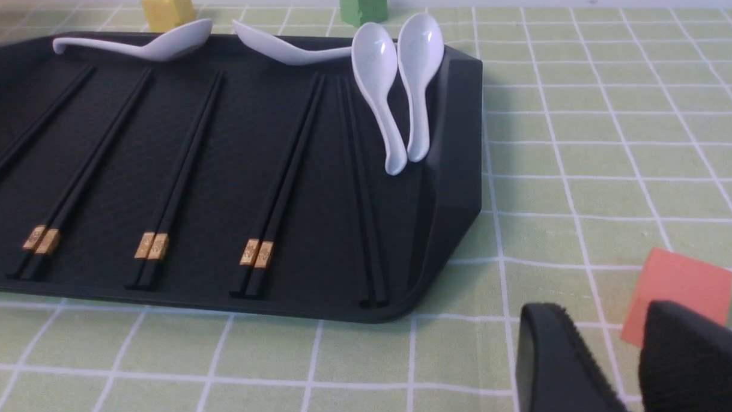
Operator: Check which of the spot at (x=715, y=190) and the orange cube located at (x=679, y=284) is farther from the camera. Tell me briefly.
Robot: I'd go with the spot at (x=715, y=190).
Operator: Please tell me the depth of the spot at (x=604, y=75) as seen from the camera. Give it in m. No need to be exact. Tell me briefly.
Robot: I'd estimate 0.50 m.
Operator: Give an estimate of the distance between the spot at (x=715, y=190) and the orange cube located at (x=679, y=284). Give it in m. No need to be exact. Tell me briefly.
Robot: About 0.14 m.
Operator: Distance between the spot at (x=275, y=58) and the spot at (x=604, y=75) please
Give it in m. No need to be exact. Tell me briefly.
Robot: I'd say 0.30 m.
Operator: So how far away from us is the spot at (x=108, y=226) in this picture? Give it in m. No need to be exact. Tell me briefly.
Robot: It's roughly 0.36 m from the lens.
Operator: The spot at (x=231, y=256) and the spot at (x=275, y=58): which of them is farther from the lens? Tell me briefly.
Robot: The spot at (x=275, y=58) is more distant.
